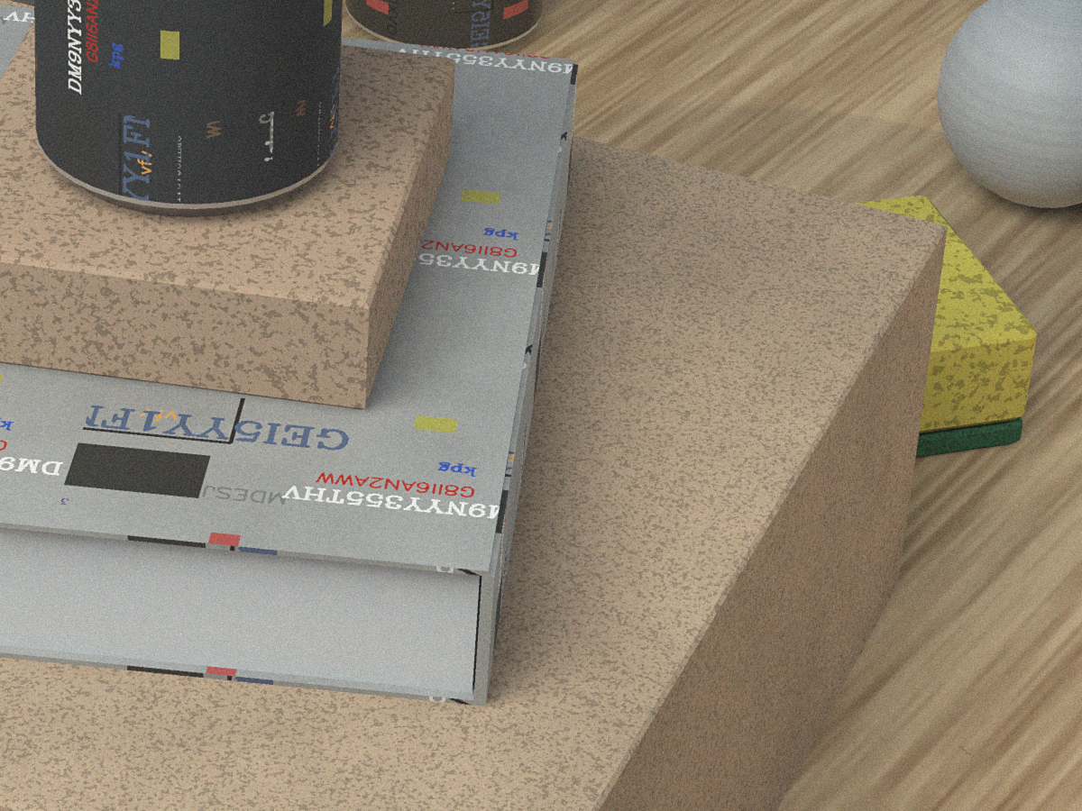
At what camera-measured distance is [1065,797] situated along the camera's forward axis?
2.505 feet

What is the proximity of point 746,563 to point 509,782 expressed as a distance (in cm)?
7.7

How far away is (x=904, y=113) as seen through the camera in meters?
1.000

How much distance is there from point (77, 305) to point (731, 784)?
154 millimetres

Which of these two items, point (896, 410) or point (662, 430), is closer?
point (662, 430)

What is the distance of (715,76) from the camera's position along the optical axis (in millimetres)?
1011

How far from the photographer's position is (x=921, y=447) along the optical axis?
0.861m

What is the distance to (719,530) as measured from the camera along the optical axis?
0.675 m

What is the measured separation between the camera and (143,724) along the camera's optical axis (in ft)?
2.029

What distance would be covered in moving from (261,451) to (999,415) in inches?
10.67

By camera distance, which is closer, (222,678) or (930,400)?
(222,678)

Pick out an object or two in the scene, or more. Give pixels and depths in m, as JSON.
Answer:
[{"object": "box", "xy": [231, 276], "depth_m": 0.643}]

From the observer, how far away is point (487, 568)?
24.17 inches

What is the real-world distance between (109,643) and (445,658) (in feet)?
0.183

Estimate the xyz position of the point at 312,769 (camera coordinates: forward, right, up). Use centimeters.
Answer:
(61.2, -3.7, -5.8)

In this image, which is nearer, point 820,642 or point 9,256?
point 9,256

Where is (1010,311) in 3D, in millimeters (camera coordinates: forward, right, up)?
(859, 106, 21)

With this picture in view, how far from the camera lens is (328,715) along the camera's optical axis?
24.55 inches
